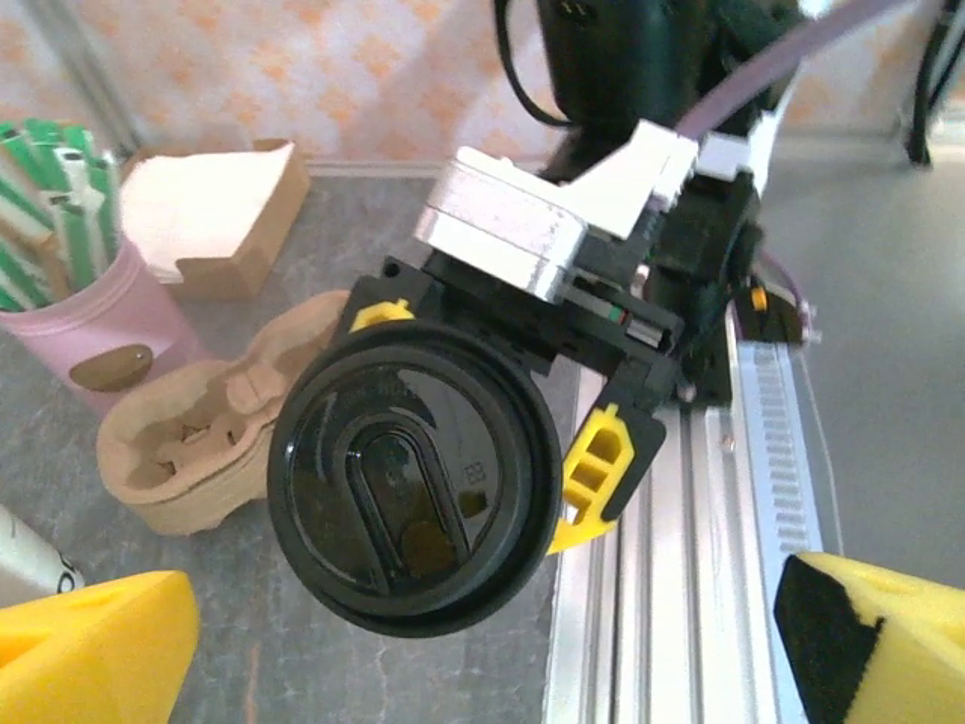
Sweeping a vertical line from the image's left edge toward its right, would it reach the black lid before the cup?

no

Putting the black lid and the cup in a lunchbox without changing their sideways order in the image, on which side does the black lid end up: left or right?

right

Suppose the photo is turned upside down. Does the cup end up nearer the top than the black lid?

no

